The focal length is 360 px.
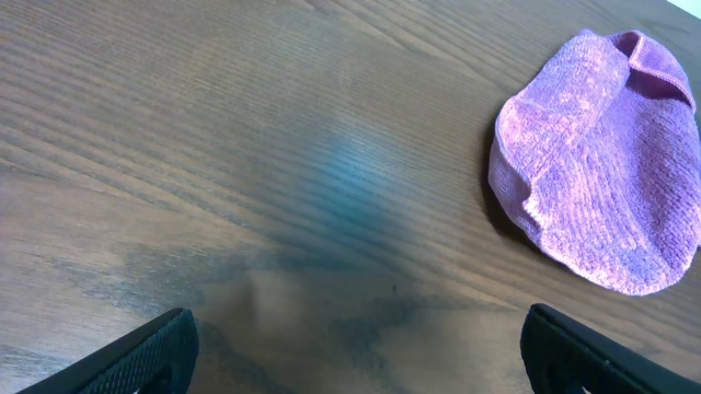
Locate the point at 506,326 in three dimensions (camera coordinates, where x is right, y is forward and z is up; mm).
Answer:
(88, 202, -74)

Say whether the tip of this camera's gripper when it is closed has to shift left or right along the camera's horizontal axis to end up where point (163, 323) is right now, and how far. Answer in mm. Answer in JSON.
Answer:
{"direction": "left", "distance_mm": 43}

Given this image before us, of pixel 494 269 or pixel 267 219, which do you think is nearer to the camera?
pixel 267 219

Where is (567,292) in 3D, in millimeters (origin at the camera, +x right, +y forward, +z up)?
(138, 227, -61)

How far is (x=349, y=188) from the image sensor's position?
20.7 centimetres

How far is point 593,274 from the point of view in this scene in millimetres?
218

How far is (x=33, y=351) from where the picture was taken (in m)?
0.13

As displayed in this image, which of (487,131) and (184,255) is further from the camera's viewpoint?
(487,131)

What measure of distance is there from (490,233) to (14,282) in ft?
0.78

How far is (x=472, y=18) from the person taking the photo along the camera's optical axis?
0.33 meters

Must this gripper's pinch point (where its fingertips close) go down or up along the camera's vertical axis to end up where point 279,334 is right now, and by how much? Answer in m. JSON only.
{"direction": "down", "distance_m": 0.029}

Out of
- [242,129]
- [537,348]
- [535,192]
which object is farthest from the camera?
[535,192]

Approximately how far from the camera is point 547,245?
0.21m

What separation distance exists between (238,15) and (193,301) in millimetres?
184

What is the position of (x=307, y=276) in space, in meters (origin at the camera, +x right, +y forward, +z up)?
(-0.023, 0.177, -0.039)

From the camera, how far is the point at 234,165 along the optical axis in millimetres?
189

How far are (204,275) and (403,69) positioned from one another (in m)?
0.20

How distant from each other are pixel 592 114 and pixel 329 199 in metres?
0.23

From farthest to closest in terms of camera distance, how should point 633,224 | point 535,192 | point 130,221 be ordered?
point 633,224
point 535,192
point 130,221

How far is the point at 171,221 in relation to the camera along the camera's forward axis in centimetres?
16.7

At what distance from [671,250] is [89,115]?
0.37m

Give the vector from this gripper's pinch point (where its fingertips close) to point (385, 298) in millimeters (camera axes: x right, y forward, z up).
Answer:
(17, 90, -19)

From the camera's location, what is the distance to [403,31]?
28.4cm

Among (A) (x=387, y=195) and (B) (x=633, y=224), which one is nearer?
(A) (x=387, y=195)

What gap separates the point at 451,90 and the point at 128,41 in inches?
8.51

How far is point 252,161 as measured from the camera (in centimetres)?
19.4

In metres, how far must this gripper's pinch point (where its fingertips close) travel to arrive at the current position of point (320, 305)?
0.08
